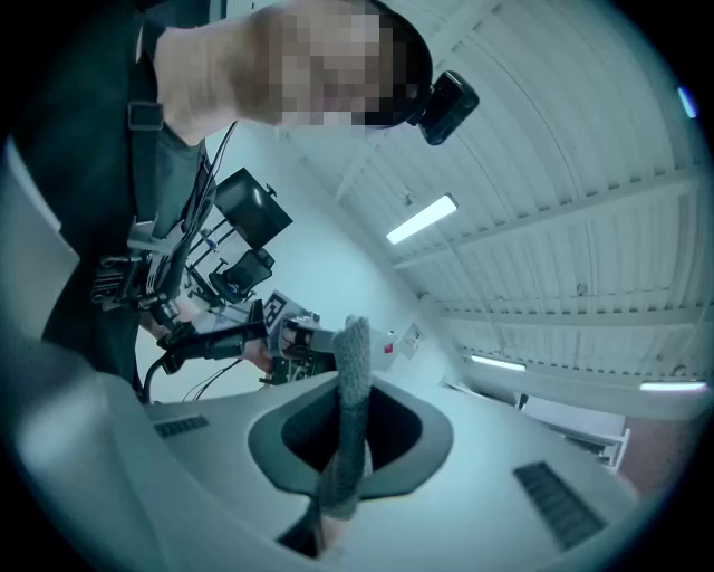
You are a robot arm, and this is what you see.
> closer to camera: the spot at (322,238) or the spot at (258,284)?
The spot at (258,284)
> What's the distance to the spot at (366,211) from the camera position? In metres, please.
Approx. 2.98 metres
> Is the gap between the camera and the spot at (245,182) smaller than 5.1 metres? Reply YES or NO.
YES
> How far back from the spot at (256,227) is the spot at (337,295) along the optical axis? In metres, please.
Approx. 0.65 metres
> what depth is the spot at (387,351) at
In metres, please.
Approx. 2.62 metres
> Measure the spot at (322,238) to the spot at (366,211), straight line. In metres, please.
Approx. 0.95 metres
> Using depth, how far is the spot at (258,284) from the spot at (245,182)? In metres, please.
Approx. 1.69 metres
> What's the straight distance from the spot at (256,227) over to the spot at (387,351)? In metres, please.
Approx. 2.86 metres
